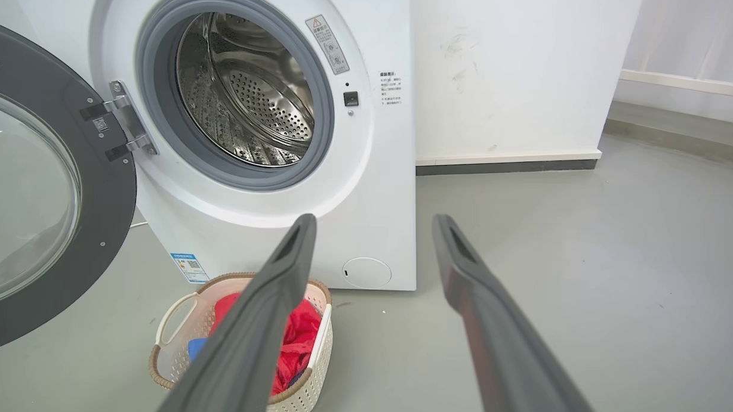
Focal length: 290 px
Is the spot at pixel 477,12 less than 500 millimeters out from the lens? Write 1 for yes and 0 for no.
0
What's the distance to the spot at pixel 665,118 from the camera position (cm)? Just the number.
124
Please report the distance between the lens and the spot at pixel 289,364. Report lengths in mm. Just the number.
515
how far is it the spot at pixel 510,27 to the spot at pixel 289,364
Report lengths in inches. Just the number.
41
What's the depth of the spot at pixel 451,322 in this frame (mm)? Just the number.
652
